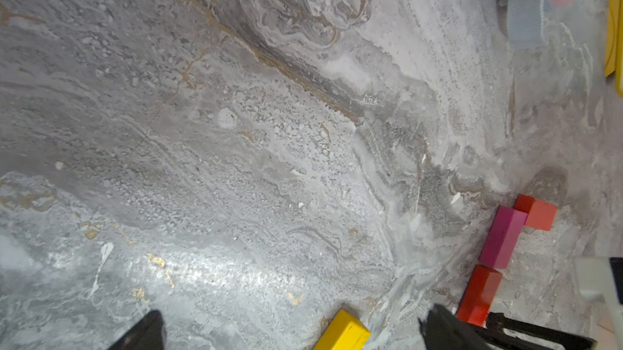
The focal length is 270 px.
Prompt: Can I get the width of the pink block at <510, 219>? Give it in mm.
Response: 29

Prompt: How long do you think the pink block at <510, 219> is? Give it in mm.
Response: 61

Prompt: Report the depth value at the red block at <483, 286>. Give it in mm.
Response: 278

